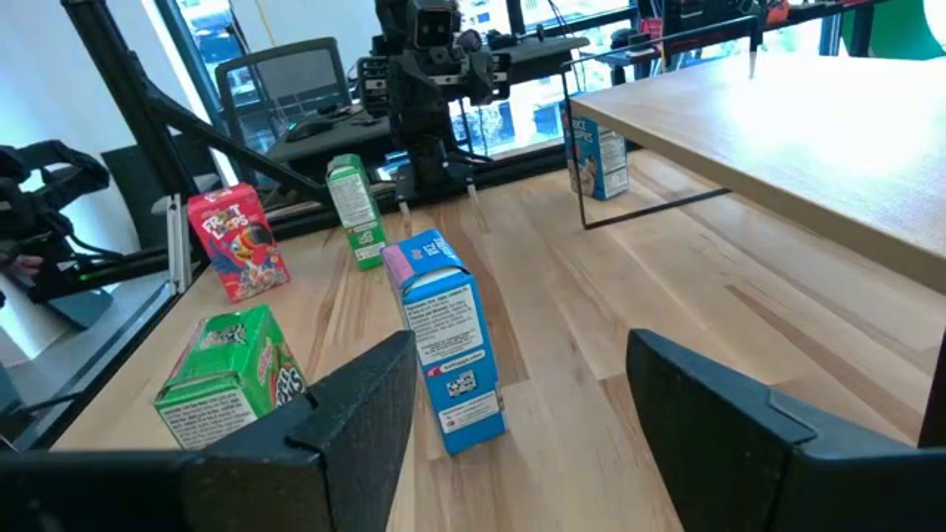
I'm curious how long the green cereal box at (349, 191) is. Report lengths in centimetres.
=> 13.6 centimetres
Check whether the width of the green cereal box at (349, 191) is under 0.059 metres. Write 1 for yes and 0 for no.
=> 1
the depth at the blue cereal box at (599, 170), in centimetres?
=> 58.4 centimetres
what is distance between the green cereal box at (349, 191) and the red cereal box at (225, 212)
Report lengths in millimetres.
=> 147 millimetres
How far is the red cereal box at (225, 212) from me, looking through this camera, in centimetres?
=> 54.5 centimetres
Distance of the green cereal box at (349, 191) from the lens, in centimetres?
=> 53.7 centimetres
